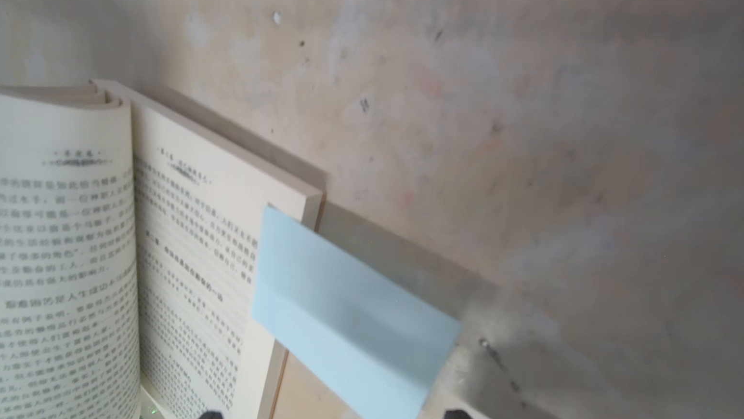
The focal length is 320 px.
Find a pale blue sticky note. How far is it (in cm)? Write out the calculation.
Location: (367, 336)
Edges: (256, 278), (430, 386)
Size in pixels = √((430 - 256)² + (386 - 278)²) = 205 px
Real size ≈ 7.5 cm
Distance from the camera = focal length · real size / size in pixels = 320 · 7.5 / 205 = 11.7 cm
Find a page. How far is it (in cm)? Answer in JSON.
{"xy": [7, 330], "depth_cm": 14.6}
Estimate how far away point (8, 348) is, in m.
0.149
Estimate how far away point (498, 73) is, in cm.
7.8
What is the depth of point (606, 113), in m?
0.069
